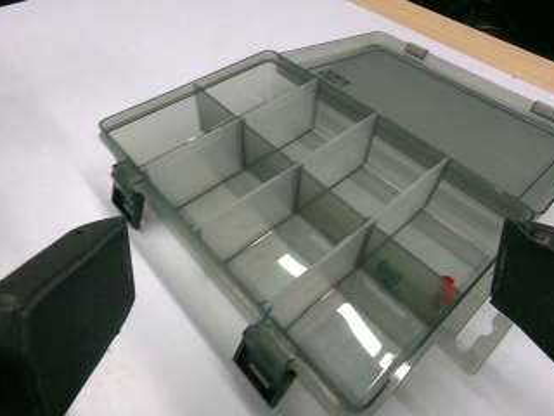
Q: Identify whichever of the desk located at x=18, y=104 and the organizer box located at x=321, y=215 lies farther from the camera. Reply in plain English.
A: Of the desk located at x=18, y=104 and the organizer box located at x=321, y=215, the camera is farther from the desk.
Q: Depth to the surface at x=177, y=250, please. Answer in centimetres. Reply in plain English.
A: The z-distance from the camera to the surface at x=177, y=250 is 20.9 cm.
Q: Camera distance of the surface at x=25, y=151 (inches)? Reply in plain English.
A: Looking through the camera, the surface at x=25, y=151 is about 10.1 in away.
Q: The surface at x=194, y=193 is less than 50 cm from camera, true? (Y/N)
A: Y
